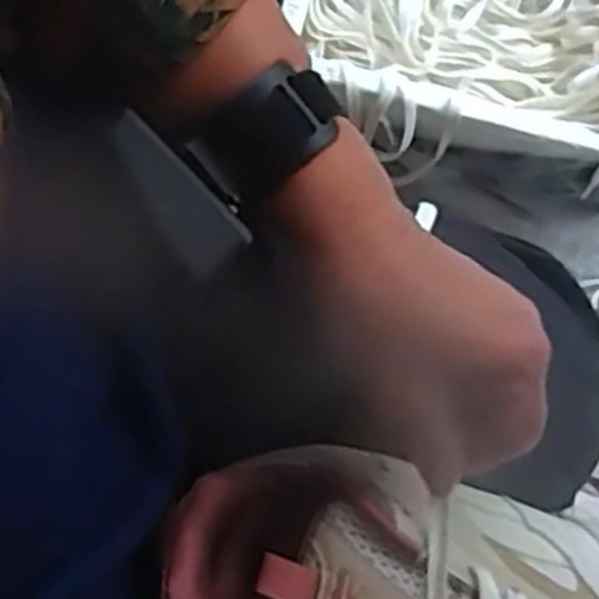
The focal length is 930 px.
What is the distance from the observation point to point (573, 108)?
77.3cm

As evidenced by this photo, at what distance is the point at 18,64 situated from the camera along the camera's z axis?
1.098 ft

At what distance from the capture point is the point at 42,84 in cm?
33.8

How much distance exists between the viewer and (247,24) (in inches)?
13.33

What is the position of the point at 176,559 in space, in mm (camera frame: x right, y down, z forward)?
(-53, 108, 405)

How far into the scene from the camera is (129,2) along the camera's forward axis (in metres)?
0.328

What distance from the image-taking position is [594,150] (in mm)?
769

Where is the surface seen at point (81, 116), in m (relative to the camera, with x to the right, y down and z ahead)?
(-0.083, -0.070, 0.342)

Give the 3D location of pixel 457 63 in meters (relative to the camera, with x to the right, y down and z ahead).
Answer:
(0.131, -0.201, 0.785)

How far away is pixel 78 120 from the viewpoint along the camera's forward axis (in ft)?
1.122

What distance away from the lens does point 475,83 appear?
0.790m

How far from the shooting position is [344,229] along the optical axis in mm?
343
